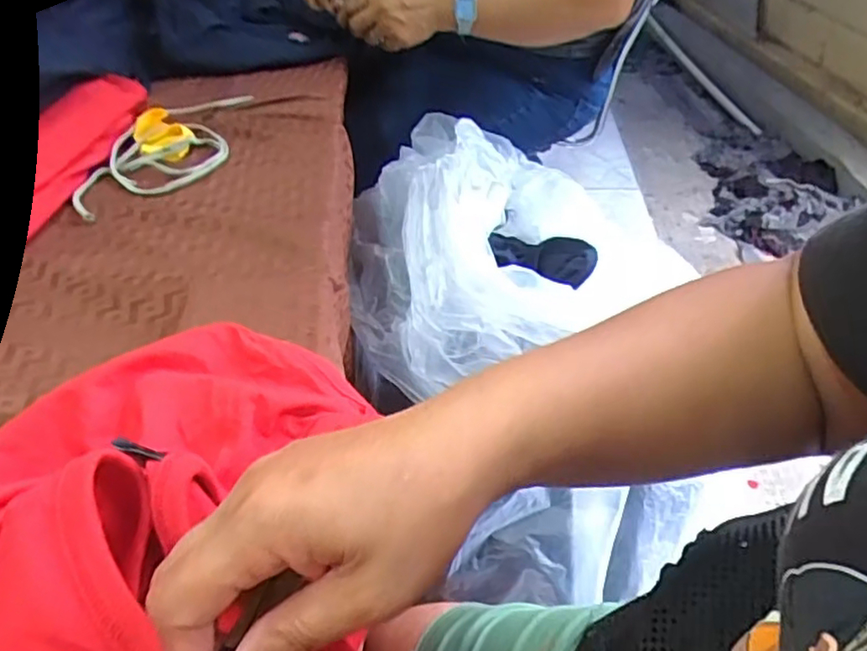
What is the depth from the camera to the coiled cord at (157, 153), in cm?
65.4
